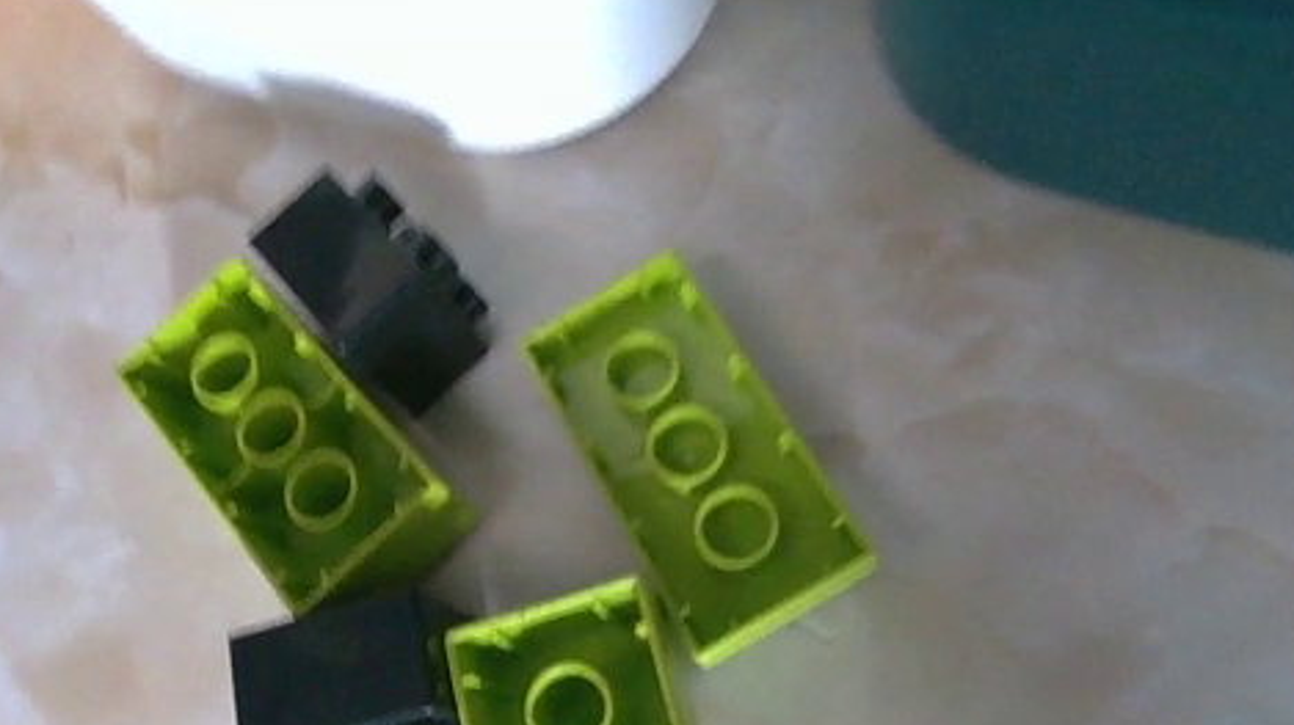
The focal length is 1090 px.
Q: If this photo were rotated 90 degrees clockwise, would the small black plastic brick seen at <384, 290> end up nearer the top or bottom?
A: Top
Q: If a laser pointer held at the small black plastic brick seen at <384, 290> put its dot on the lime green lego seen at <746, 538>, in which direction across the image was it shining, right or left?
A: Right
